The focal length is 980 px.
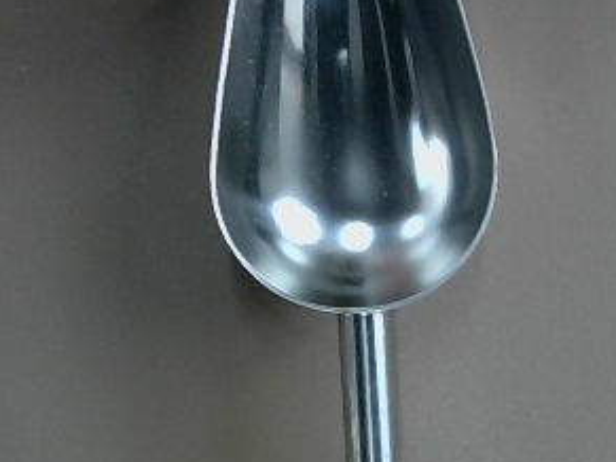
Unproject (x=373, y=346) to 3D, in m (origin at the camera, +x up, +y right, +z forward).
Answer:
(-0.041, 0.023, 0.343)

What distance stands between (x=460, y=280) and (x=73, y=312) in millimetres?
154

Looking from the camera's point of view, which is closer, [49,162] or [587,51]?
[587,51]

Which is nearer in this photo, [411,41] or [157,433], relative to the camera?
[411,41]

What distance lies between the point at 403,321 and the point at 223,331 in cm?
7.1

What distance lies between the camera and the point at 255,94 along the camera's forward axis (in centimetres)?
34.7

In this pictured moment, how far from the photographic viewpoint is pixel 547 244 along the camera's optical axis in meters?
0.373

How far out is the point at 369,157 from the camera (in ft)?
1.141

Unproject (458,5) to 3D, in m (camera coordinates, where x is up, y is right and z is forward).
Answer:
(0.079, 0.052, 0.339)

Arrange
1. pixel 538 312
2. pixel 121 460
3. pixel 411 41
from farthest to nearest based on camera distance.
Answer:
pixel 121 460, pixel 538 312, pixel 411 41

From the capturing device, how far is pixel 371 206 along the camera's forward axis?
0.346 m

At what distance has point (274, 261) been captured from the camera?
1.121ft

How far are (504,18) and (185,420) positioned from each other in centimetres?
20.2

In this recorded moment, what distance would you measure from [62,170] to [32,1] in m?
0.065

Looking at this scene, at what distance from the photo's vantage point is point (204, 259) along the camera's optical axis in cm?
38.7

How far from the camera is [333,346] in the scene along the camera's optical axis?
1.269ft

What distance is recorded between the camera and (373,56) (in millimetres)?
350

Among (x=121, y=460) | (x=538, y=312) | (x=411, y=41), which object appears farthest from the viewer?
(x=121, y=460)

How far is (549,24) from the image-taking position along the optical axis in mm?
361

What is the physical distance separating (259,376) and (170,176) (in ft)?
0.283

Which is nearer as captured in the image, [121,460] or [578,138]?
[578,138]

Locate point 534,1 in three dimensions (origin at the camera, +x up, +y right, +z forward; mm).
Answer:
(86, 84, 360)

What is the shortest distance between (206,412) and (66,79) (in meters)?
0.141
